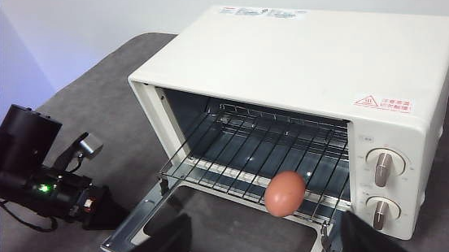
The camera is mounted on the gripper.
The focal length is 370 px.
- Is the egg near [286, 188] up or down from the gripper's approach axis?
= down
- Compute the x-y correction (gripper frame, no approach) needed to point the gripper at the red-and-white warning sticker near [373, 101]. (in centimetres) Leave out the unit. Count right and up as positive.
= 10.2, -2.2
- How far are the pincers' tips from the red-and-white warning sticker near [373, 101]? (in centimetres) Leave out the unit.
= 25.3
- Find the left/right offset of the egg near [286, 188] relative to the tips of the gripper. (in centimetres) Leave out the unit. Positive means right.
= 2.5
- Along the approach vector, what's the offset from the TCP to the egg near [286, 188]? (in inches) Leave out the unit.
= 10.9
